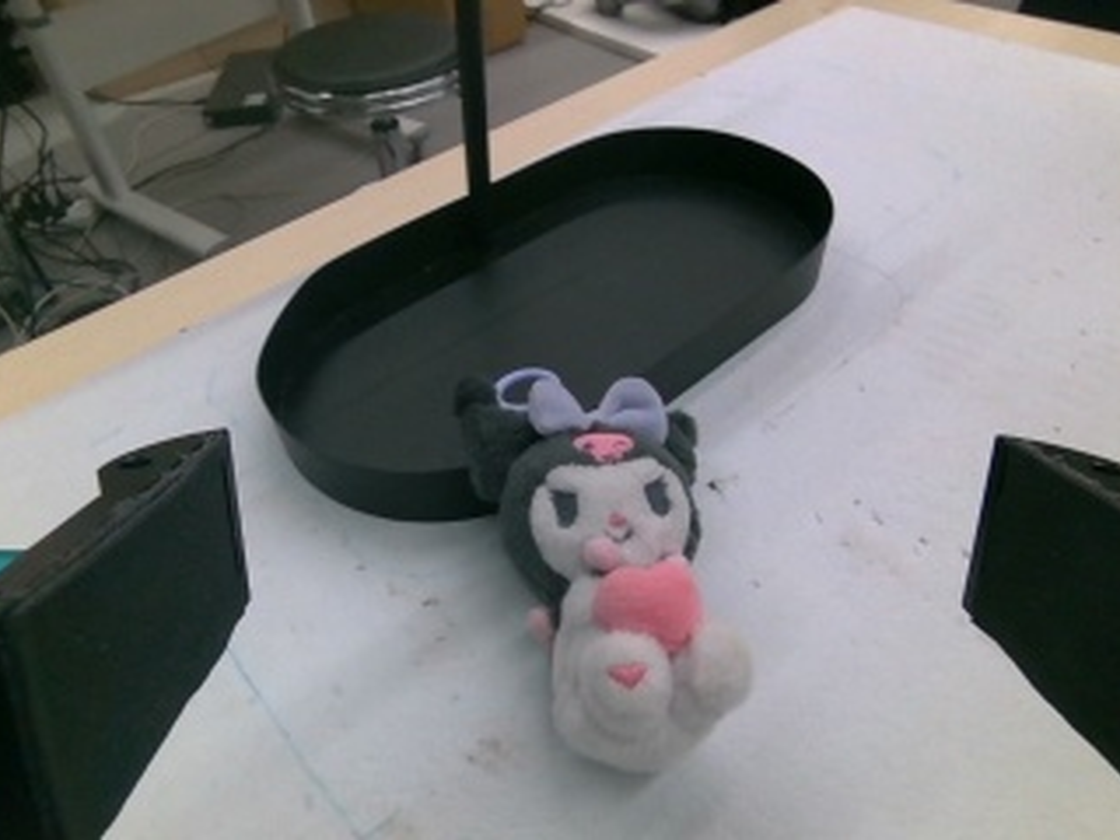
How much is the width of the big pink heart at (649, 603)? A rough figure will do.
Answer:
3 centimetres, roughly.
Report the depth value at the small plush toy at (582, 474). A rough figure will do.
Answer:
Roughly 23 centimetres.
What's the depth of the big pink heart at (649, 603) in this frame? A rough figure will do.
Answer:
The big pink heart at (649, 603) sits about 20 centimetres away.
